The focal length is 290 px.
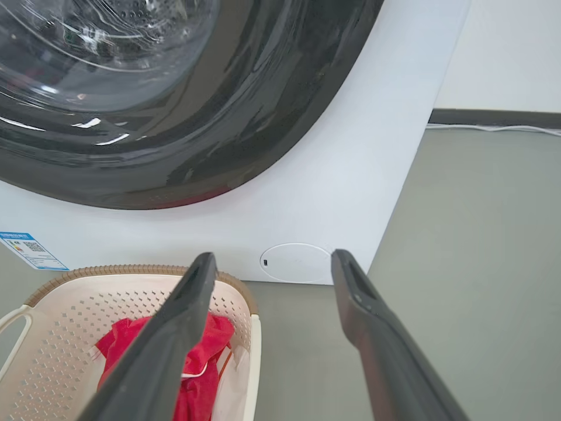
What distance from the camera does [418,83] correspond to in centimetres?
24.7

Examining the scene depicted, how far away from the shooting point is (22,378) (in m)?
0.305

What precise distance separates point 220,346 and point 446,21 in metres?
0.392

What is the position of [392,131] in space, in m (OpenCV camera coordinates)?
(0.107, -0.075, 0.283)

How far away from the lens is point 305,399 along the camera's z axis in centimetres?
39.2

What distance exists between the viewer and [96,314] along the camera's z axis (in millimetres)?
402

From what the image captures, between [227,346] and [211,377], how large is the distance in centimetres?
4.2

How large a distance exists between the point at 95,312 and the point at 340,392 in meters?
0.382

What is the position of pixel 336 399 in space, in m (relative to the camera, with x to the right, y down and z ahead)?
(0.082, 0.274, 0.396)

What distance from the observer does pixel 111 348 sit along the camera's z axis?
38.9 centimetres

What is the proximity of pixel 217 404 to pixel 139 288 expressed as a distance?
191 mm

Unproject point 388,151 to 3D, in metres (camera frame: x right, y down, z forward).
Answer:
(0.109, -0.060, 0.300)

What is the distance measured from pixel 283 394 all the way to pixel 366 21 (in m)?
0.438

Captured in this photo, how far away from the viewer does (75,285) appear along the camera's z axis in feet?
1.232

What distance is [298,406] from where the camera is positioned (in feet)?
1.272

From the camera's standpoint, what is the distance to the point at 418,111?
0.874ft

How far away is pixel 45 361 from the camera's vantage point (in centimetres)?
33.7

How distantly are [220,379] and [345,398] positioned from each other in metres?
0.189
